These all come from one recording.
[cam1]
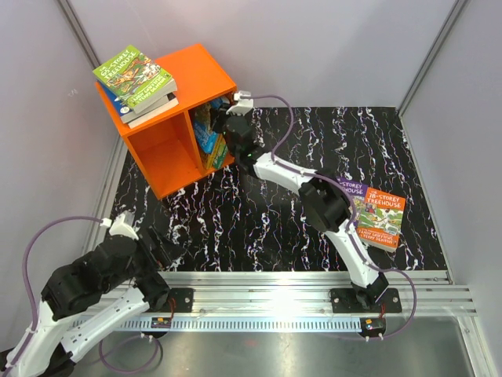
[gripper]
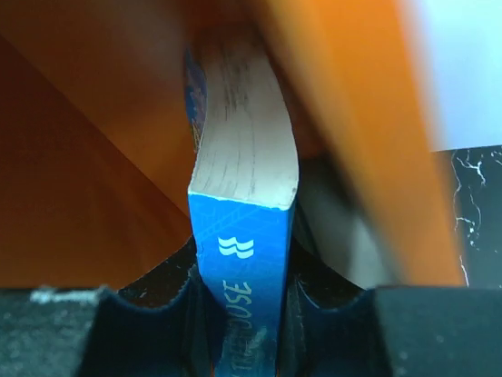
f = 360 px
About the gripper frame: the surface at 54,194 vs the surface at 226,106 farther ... The surface at 54,194
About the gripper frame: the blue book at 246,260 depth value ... 3.4 inches
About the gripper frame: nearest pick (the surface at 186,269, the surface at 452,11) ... The surface at 186,269
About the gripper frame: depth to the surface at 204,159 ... 3.2 inches
